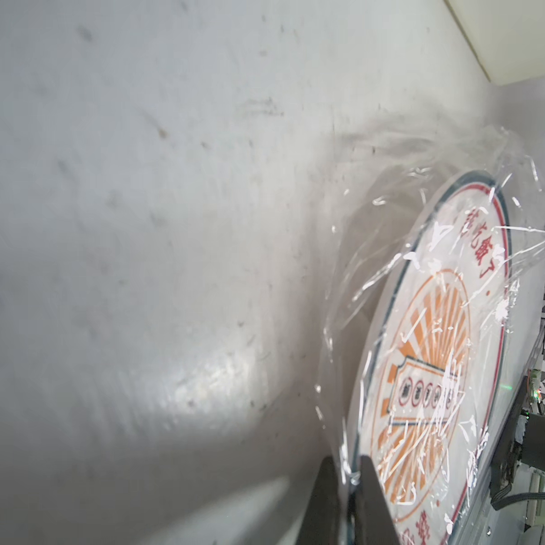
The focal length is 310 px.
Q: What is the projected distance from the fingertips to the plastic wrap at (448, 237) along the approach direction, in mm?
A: around 58 mm
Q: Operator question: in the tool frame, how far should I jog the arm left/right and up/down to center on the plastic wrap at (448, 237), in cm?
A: 5.6 cm to the right and 4.5 cm up
